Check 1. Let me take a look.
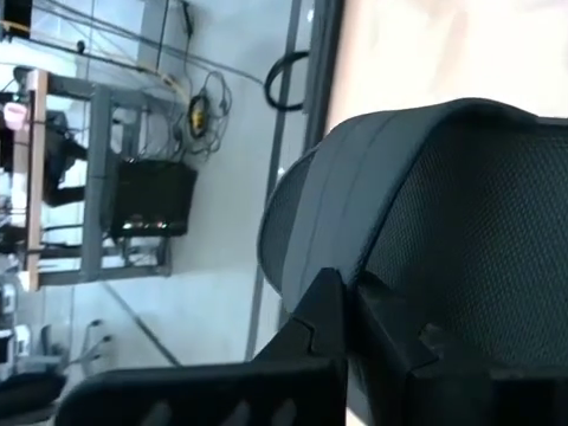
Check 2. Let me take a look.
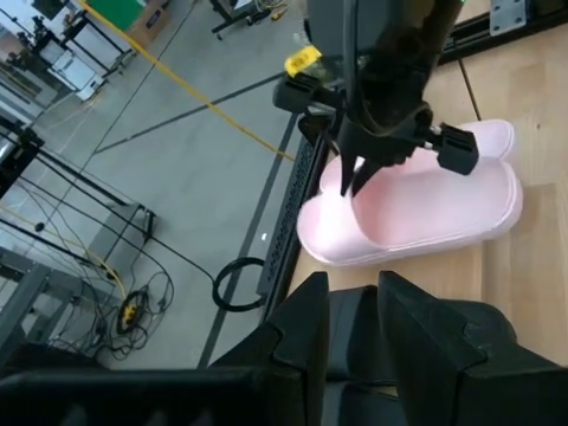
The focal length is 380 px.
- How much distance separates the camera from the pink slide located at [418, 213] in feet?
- Approximately 1.4 feet.
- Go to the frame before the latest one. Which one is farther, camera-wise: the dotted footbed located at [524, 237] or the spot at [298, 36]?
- Farther: the spot at [298, 36]
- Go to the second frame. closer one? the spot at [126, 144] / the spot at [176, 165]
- The spot at [176, 165] is the nearer one.
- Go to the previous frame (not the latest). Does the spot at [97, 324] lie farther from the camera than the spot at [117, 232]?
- yes
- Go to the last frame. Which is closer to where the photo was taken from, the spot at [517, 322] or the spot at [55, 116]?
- The nearer one is the spot at [517, 322].
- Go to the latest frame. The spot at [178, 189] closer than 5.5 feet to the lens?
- no
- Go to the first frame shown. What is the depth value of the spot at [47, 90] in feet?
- 7.1 feet.
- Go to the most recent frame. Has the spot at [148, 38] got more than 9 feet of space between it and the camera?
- yes
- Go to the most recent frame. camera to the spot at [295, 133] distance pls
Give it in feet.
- 7.9 feet, roughly.
